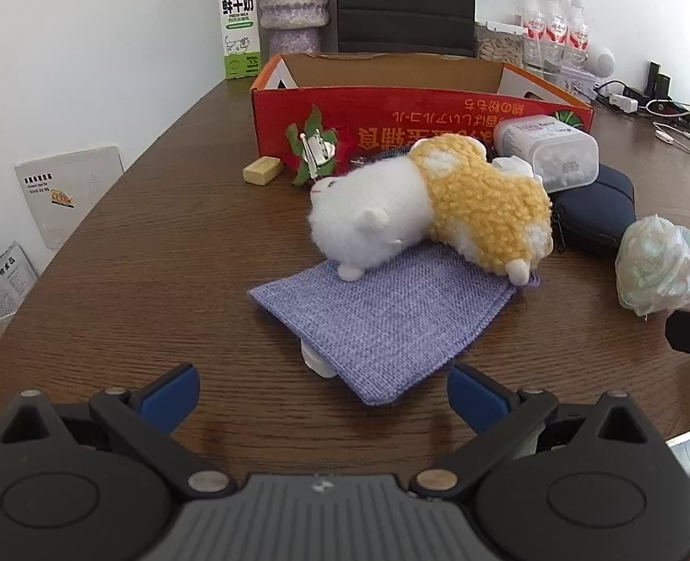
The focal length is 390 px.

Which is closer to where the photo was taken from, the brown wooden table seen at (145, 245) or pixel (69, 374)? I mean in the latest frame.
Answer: Pixel (69, 374)
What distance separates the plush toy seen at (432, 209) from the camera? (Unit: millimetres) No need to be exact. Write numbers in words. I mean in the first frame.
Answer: Two hundred nine millimetres
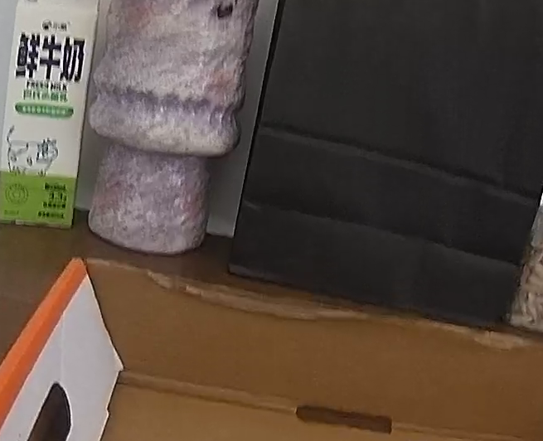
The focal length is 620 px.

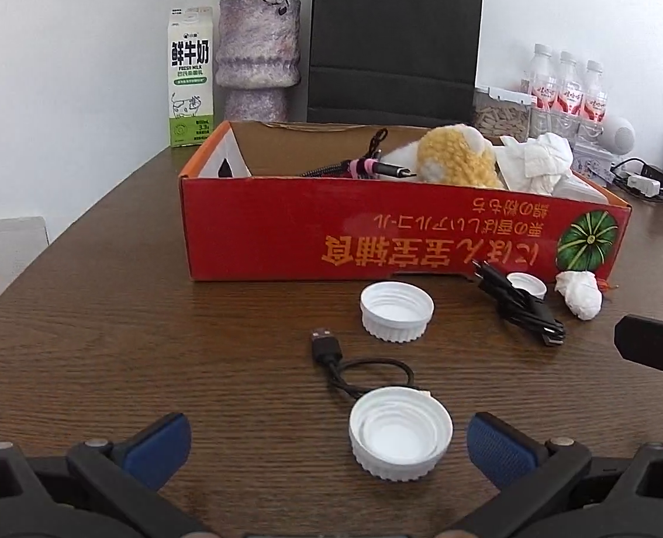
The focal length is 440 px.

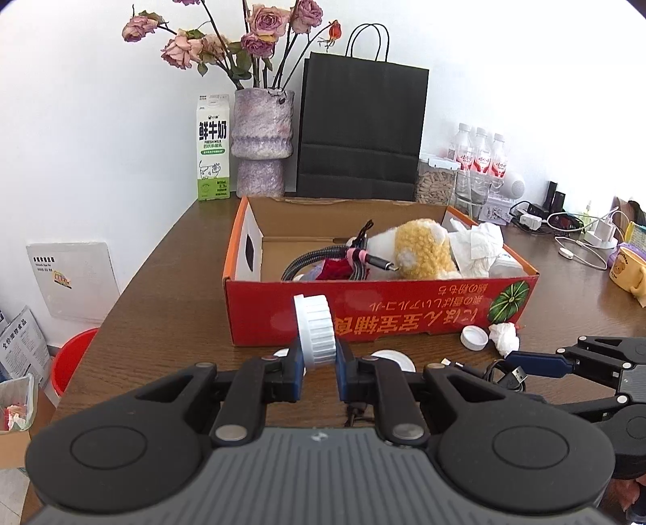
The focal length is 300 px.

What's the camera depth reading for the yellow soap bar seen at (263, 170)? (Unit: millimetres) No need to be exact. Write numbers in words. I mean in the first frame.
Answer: Three hundred nine millimetres
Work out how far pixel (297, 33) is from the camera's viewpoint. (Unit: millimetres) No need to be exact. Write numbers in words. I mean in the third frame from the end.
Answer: Four hundred ninety millimetres
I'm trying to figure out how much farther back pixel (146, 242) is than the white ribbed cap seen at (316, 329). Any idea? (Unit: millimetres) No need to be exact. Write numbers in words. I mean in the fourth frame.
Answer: Six hundred twenty-seven millimetres
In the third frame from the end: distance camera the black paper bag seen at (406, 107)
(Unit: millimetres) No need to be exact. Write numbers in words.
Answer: Five hundred five millimetres
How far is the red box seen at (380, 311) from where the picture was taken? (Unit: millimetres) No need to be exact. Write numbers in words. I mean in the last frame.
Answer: Two hundred fifty-seven millimetres
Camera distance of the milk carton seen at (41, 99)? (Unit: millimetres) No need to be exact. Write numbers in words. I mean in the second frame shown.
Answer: Five hundred thirteen millimetres
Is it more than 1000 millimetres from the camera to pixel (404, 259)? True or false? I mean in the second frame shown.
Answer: False
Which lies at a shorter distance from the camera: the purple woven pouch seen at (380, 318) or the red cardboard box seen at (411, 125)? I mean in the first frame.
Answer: The purple woven pouch
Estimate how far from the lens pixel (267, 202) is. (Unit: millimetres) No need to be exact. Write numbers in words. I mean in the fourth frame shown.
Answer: Four hundred twenty-four millimetres
